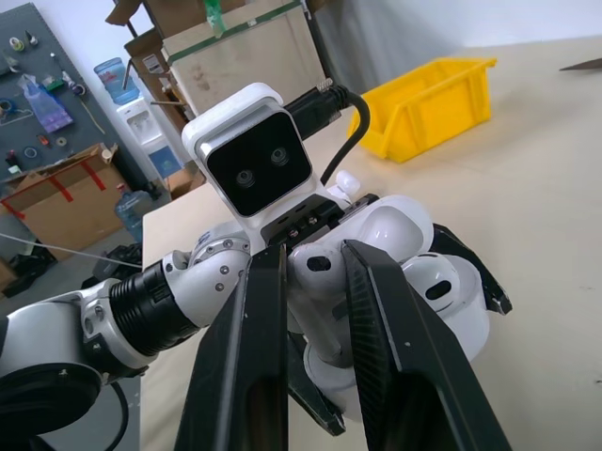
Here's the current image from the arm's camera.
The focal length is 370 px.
> What is the depth separation between pixel (281, 400) and pixel (423, 247), the farther of the two?
56 millimetres
> Pixel (341, 345) vs pixel (331, 111), which is nearer the lens?
pixel (341, 345)
> Of pixel (358, 103) and pixel (315, 322), which has the smaller depth?
pixel (315, 322)
> Give me the direct distance from pixel (331, 111) to pixel (281, 400).
158 millimetres
